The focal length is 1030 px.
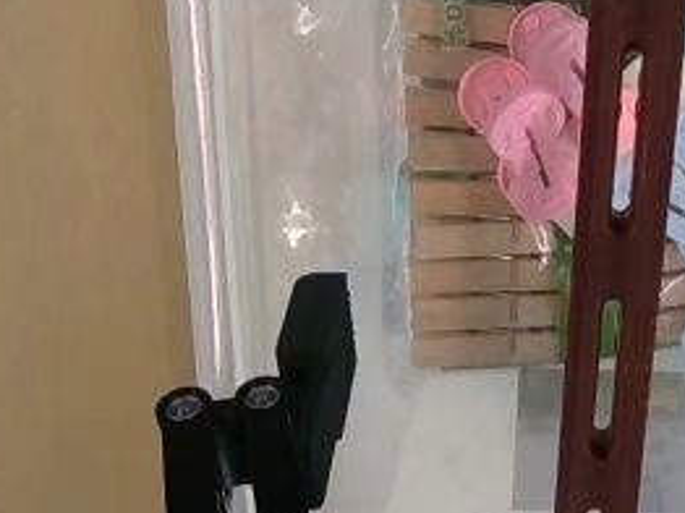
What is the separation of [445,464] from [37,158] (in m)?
0.213

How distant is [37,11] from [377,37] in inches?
6.06

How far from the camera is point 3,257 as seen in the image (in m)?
0.476

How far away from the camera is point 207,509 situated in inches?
5.83

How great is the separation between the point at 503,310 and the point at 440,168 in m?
0.056

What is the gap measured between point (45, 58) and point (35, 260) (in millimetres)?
91

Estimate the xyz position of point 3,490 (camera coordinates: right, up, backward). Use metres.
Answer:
(-0.159, -0.111, -0.527)

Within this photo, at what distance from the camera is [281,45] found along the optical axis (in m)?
0.359

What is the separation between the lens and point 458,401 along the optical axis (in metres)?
0.390

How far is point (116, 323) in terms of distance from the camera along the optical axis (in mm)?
479

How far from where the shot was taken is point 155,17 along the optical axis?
418 millimetres

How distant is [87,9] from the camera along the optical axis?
16.63 inches

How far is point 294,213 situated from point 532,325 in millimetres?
95

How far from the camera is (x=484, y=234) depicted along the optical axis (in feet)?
1.160

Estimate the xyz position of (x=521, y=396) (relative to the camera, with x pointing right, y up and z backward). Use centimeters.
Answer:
(6.7, -5.2, -38.1)

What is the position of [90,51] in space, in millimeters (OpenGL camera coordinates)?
(-100, 83, -429)

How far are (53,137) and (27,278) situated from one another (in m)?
0.069

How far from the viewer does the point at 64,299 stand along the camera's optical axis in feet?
1.571
